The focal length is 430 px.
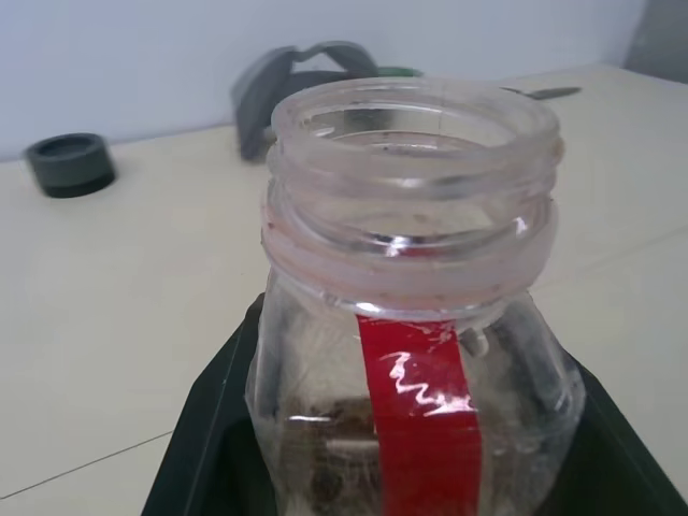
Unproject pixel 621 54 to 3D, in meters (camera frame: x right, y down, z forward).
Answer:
(0.531, -0.395, 0.783)

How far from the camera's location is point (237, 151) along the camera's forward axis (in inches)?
17.42

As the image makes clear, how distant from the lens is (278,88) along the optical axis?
41.1 centimetres

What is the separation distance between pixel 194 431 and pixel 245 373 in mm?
12

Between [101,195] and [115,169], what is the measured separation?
0.05m

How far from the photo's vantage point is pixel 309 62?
0.45 meters

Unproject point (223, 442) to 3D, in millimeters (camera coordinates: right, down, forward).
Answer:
(-17, 25, 58)

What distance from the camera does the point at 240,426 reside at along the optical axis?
0.06 metres

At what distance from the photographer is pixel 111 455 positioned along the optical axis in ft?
0.60

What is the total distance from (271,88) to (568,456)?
39.6 cm

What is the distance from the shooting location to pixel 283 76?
410mm

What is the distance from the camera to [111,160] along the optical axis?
0.39 m

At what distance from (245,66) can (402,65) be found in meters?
0.22

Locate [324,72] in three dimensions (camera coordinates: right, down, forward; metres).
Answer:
(-0.020, -0.202, 0.446)

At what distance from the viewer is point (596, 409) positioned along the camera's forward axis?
0.07 metres

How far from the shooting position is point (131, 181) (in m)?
0.40
